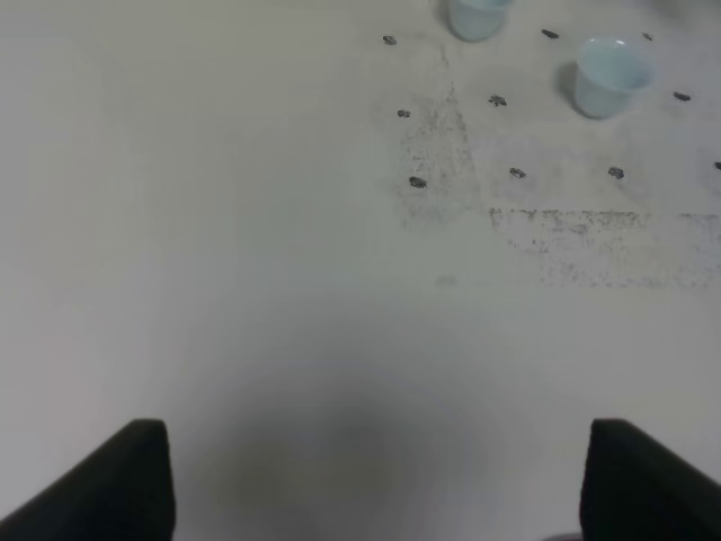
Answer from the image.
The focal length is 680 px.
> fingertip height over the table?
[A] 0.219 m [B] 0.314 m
A
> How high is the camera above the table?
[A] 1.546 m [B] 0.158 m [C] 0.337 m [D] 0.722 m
C
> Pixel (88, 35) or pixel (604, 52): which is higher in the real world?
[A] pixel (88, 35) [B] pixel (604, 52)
B
